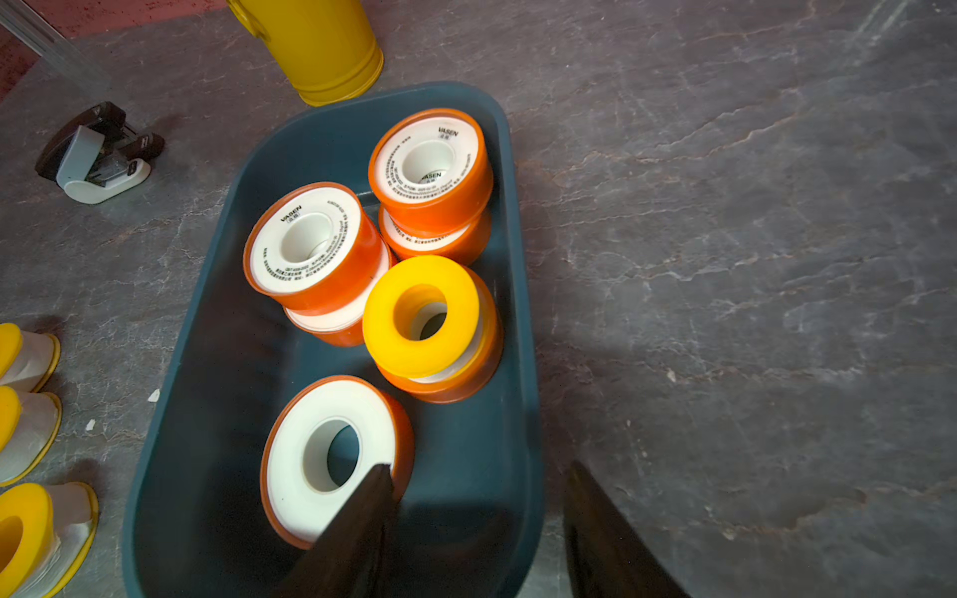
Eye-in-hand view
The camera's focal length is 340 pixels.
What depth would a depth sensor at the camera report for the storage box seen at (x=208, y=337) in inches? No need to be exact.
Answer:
7
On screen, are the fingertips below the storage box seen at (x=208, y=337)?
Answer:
yes
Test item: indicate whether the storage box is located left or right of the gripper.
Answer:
left
